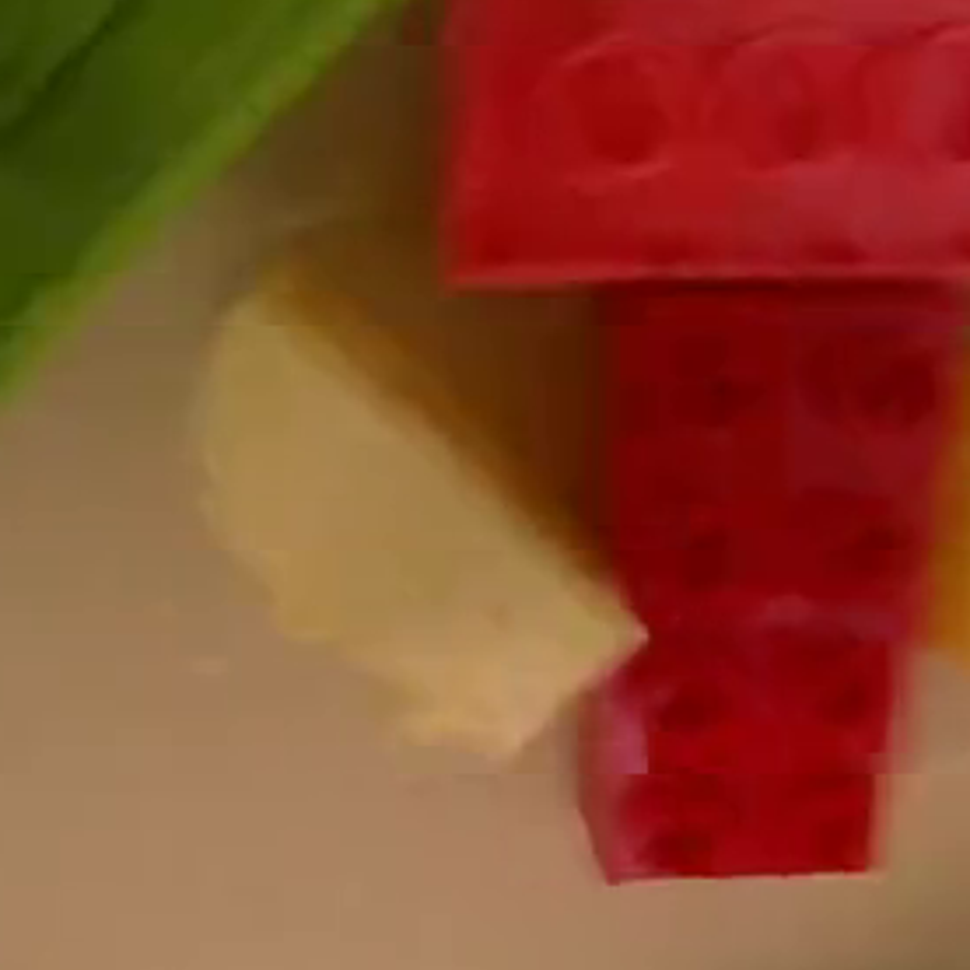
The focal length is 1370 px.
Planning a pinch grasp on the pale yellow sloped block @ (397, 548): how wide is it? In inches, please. 1 inch
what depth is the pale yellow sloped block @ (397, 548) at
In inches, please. 5 inches
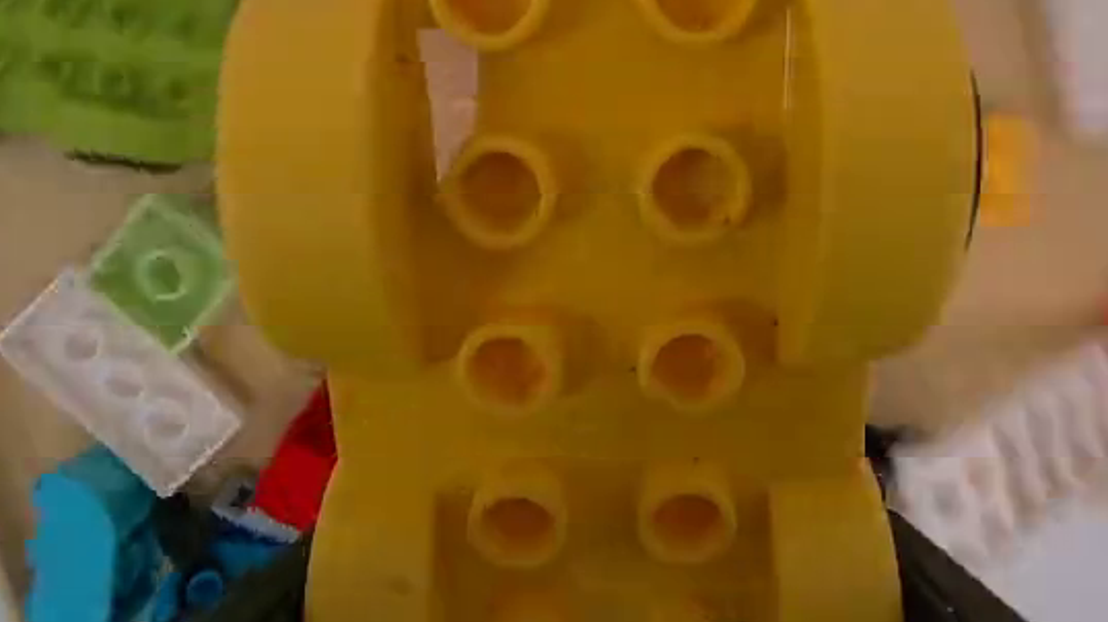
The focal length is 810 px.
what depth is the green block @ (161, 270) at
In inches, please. 8 inches
